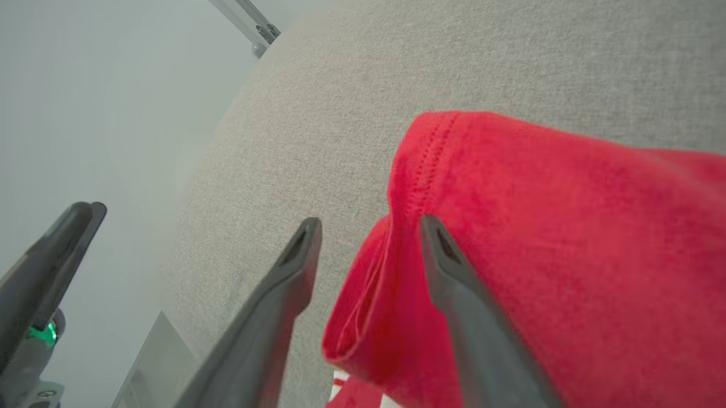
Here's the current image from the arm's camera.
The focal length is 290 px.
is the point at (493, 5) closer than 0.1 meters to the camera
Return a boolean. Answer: false
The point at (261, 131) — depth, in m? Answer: The camera is separated from the point at (261, 131) by 0.339 meters.
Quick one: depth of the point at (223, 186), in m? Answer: The point at (223, 186) sits 0.330 meters from the camera.
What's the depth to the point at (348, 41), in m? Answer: Measured from the camera, the point at (348, 41) is 0.330 meters away.
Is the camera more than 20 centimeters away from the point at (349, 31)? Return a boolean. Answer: true
